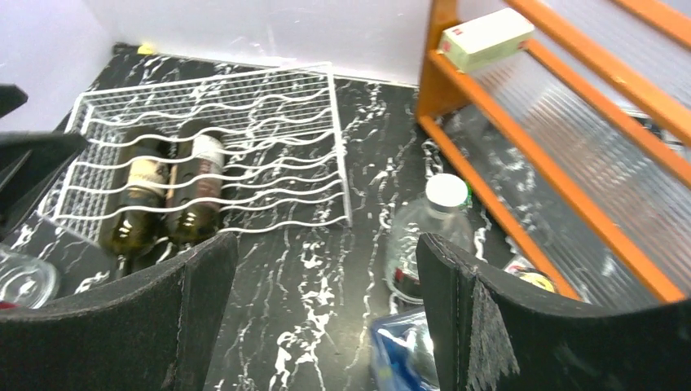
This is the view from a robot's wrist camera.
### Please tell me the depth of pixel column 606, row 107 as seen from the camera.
43.6 cm

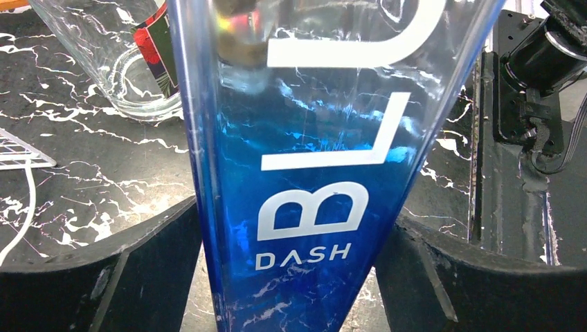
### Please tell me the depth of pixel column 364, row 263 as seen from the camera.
10.8 cm

